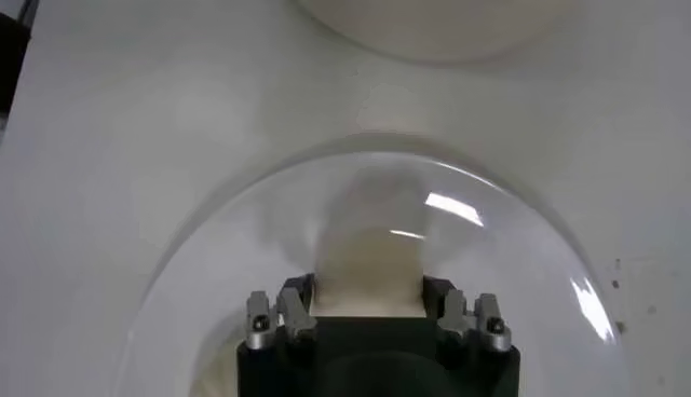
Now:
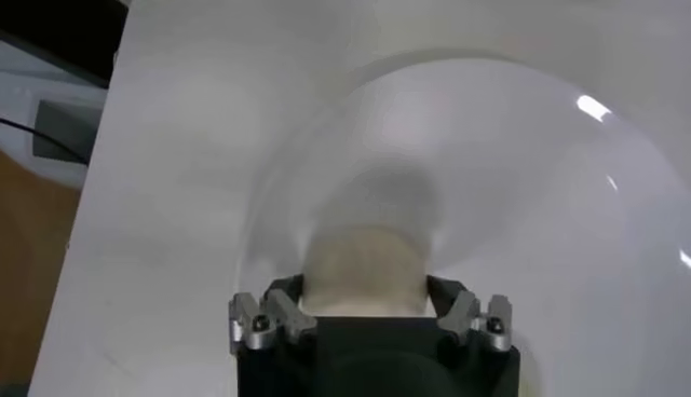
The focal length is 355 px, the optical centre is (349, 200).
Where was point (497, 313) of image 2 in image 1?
on the gripper
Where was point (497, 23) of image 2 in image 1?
[398, 99]
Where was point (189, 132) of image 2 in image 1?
[77, 234]
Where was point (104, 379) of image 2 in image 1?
out of view
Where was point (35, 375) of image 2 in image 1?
out of view
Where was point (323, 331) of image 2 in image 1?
on the gripper
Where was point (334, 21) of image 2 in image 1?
[228, 107]
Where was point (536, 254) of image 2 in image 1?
hidden
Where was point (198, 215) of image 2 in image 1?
[86, 323]
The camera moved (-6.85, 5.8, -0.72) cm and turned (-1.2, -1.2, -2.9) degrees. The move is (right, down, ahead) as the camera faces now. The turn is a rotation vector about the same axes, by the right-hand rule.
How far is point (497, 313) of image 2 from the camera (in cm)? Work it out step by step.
In image 1: it moves with the camera, so can't triangulate
Depth ~ 16.1 cm
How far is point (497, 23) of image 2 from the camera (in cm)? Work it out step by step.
In image 1: (398, 99)
Lens distortion: small
Without the rotation = (398, 99) rotated by (1.2, 1.2, 2.9) degrees = (411, 93)
Parallax in x = 411 - 497 = -86 px
Pixels from centre = 411 - 349 = 62 px
Depth = (focal length * move right - pixels from centre * move ahead) / parallax = (355 * (-6.85) - 62 * (-0.72)) / (-86) = (-2431.75 - (-44.64)) / (-86) = -2387.11 / (-86) = 27.8 cm
